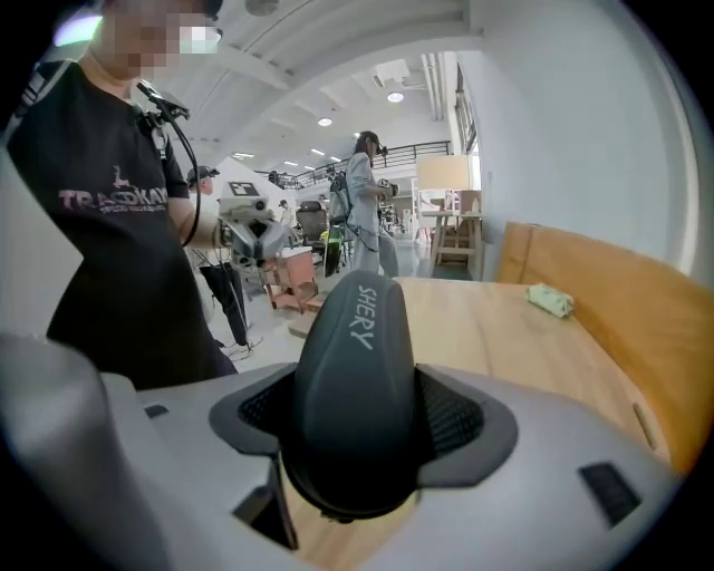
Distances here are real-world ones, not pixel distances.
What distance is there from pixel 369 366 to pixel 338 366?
0.057 feet

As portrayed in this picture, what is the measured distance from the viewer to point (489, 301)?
19.98 inches

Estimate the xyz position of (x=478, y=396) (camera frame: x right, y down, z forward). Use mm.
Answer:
(53, 50, 56)

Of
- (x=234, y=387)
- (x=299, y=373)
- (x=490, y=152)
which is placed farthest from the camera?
(x=490, y=152)

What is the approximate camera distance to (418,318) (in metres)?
0.48

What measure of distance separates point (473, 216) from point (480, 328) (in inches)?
45.21

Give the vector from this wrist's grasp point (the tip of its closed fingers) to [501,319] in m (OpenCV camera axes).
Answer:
(0.440, 0.058, 0.302)

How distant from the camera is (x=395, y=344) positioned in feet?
0.33

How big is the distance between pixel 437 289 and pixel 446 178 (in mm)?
2931

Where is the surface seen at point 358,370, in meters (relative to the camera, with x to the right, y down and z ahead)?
(0.001, 0.048, 0.086)

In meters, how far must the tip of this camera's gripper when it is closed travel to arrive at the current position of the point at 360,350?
0.02

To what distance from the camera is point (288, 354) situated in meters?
1.38

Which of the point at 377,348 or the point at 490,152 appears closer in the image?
the point at 377,348

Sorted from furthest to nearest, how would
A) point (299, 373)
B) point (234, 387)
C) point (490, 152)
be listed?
1. point (490, 152)
2. point (299, 373)
3. point (234, 387)

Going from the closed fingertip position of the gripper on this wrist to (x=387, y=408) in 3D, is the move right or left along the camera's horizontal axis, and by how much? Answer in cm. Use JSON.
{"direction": "right", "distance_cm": 2.3}

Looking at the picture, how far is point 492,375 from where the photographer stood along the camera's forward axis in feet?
0.85

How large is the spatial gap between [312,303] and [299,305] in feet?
0.60

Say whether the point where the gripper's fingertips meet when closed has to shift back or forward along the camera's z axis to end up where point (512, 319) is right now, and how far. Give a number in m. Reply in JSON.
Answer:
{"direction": "forward", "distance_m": 0.289}

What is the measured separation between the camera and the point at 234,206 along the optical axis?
23.9cm

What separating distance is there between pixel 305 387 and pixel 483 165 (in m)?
2.71

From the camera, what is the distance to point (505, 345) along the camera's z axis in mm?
317

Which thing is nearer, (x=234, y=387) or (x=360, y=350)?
(x=234, y=387)

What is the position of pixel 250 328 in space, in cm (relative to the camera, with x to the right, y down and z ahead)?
(-126.5, 54.4, 176.0)

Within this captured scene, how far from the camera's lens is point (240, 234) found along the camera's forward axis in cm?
20.1

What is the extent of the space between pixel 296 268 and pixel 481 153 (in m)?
2.78

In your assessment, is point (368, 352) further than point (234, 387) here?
Yes

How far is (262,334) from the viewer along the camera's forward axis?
5.452 ft
